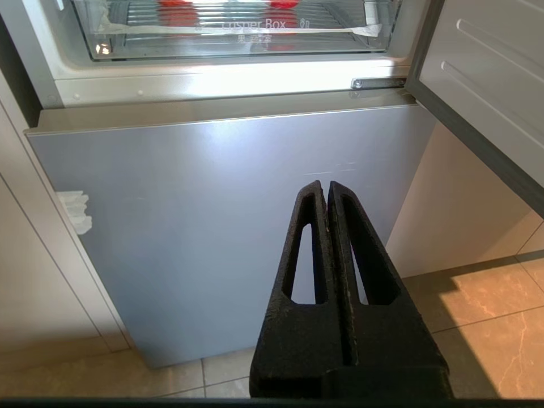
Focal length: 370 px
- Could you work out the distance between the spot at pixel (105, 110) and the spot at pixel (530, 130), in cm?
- 53.7 cm.
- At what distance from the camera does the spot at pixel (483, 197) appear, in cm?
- 94.1 cm.
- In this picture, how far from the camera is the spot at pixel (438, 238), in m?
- 1.035 m.
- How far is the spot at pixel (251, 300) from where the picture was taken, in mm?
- 885 mm.
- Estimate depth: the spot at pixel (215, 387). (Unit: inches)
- 40.1 in.
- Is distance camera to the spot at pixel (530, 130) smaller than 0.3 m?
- No.
